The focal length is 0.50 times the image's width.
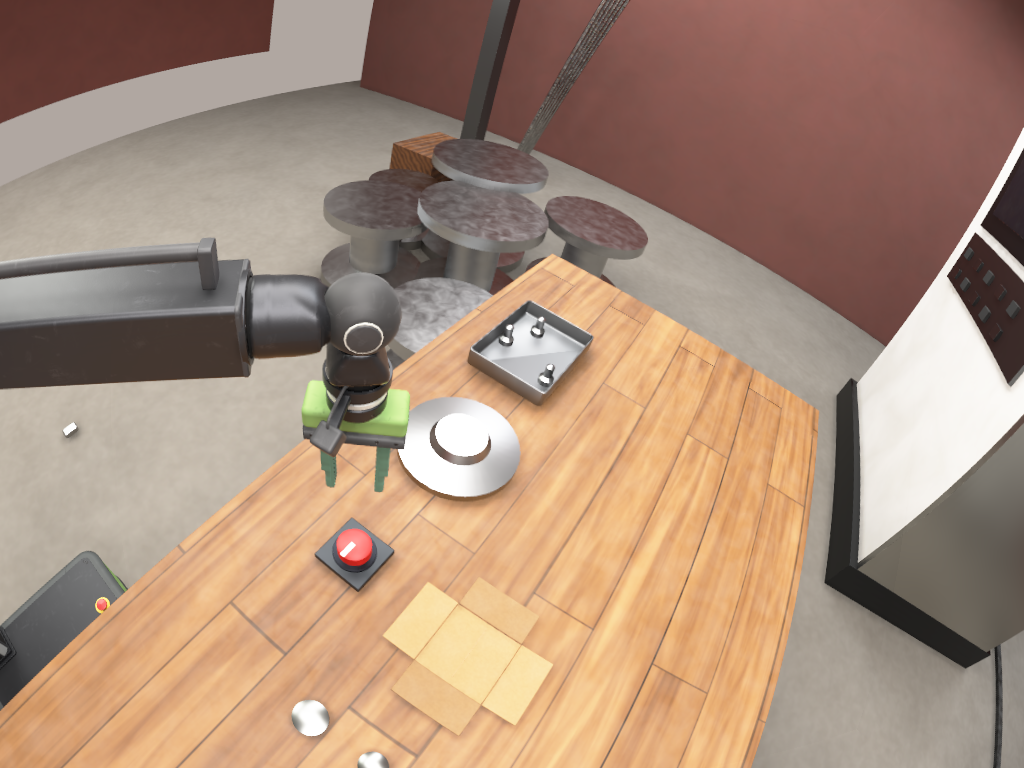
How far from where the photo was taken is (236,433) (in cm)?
177.8

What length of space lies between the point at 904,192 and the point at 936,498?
10.481ft

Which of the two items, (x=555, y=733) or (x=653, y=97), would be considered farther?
(x=653, y=97)

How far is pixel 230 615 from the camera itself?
2.090 ft

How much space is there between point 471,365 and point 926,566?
2.085 metres

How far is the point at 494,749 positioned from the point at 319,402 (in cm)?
54.3

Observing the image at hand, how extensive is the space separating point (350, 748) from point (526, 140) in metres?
4.582

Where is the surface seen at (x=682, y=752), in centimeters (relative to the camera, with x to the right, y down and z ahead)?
(27.3, 59.1, 63.9)

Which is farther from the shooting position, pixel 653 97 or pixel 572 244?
pixel 653 97

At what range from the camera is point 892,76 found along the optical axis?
279.1cm

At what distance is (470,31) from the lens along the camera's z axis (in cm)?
445.1

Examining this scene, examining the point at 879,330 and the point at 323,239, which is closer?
the point at 323,239

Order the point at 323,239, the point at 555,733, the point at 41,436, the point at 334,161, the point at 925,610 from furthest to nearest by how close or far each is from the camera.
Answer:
the point at 334,161 → the point at 323,239 → the point at 925,610 → the point at 41,436 → the point at 555,733

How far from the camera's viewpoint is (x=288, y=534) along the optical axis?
762 mm

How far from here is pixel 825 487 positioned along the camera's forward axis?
93.77 inches

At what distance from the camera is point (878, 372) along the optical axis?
2631 millimetres

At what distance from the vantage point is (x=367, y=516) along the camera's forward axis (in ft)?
2.715

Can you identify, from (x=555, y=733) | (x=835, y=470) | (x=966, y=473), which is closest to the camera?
(x=555, y=733)

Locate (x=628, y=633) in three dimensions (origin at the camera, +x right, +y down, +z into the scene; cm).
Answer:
(19.8, 42.4, 78.3)

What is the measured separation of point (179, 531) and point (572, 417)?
1375 mm

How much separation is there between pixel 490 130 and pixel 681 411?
4.744m

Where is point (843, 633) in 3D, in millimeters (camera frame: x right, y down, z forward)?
(1469, 1106, 1744)

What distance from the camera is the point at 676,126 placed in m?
4.057
